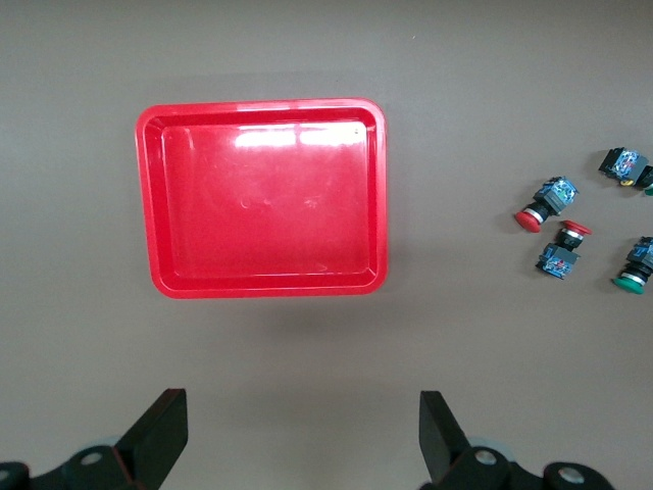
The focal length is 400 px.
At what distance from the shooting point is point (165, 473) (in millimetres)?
129

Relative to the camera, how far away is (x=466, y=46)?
522 mm

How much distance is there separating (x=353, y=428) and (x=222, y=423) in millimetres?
207

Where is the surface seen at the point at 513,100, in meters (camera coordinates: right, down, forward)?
(0.250, -0.203, 0.534)

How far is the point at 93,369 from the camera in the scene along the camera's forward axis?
24.04 inches

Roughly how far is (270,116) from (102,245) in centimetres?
31.0

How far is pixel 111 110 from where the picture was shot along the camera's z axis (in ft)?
1.775

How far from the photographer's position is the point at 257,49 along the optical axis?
1.723 feet

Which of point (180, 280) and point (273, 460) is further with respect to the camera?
point (273, 460)

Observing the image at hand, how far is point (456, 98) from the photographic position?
53.4 cm

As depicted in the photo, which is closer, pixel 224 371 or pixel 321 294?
pixel 321 294

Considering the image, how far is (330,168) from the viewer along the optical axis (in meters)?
0.552

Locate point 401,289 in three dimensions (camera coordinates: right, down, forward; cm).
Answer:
(10.6, 5.9, 58.2)

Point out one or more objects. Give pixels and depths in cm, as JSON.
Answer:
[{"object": "red-capped buttons", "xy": [543, 202], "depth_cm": 53.6}, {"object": "red tray", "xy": [263, 197], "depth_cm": 56.0}]

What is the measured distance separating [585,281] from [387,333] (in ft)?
0.989

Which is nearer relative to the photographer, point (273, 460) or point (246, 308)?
point (246, 308)

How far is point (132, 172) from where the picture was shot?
0.556 metres

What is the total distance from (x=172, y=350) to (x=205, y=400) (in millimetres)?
95
